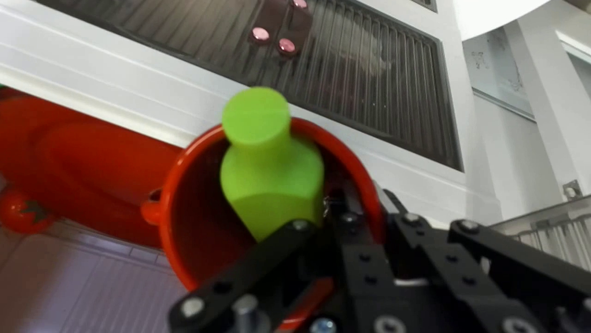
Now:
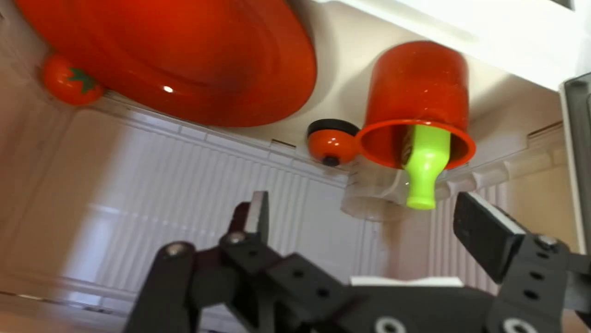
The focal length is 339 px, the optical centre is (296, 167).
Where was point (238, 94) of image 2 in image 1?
hidden
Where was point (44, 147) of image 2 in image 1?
out of view
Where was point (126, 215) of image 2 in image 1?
out of view
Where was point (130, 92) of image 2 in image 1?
[83, 220]
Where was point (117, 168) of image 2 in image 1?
[57, 296]
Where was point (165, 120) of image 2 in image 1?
[117, 243]
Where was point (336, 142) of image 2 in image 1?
hidden
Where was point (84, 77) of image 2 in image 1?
[37, 208]
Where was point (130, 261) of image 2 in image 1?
out of view
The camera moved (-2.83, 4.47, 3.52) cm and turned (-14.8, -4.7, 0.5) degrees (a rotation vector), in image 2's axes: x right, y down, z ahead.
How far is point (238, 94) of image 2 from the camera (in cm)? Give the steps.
Match in image 1: hidden, so can't triangulate
Depth ≈ 37.8 cm
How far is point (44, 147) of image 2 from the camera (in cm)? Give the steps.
Match in image 1: out of view, so can't triangulate
Depth ≈ 40.2 cm
